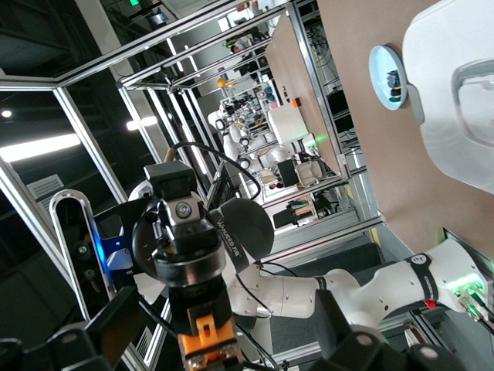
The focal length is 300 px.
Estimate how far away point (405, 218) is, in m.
1.168
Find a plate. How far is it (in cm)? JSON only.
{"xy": [384, 61], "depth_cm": 81.9}
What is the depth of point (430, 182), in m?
0.853
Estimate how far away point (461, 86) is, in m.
0.349
